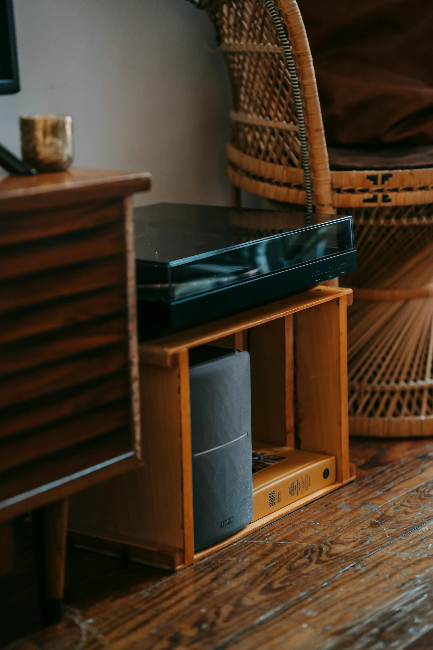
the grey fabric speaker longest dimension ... 1ft
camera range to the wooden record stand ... 6ft
